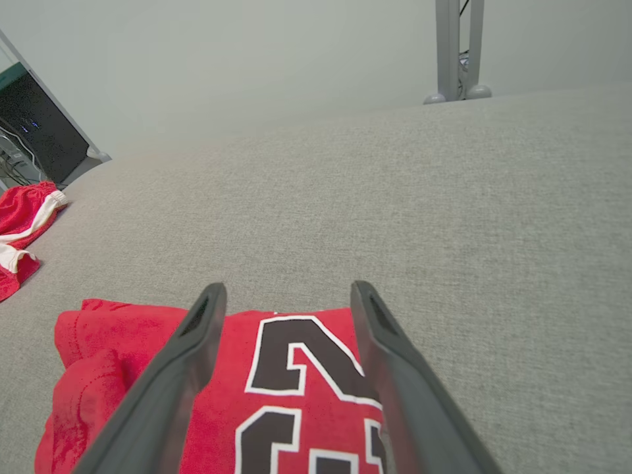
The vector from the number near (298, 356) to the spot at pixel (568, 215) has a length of 18.5 centimetres.
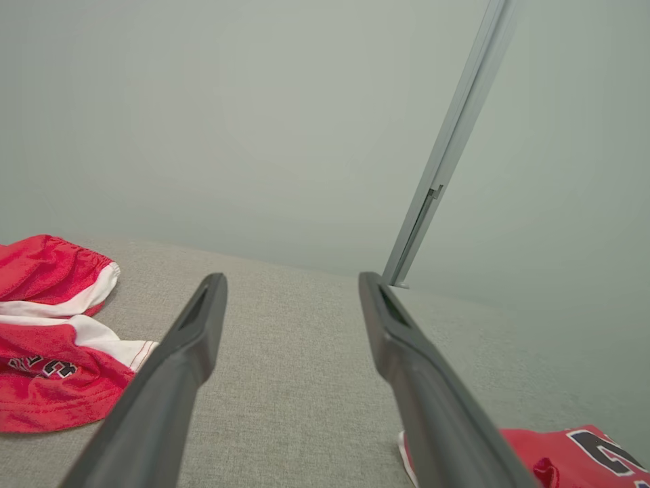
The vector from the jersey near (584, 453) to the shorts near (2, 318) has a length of 44.3 centimetres.
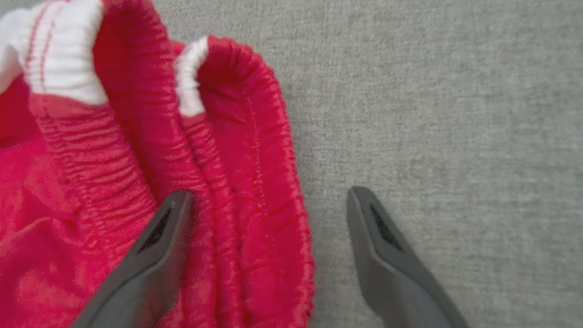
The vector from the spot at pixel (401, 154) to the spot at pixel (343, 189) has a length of 1.7 centimetres.
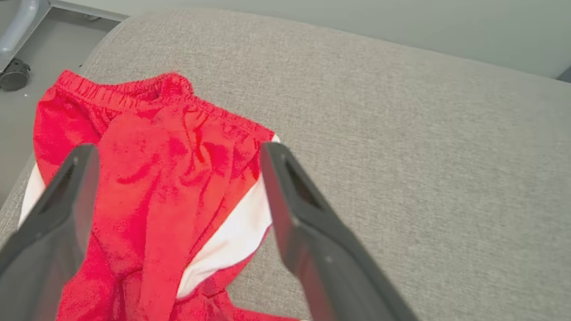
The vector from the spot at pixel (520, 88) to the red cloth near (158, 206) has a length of 34.8 centimetres.
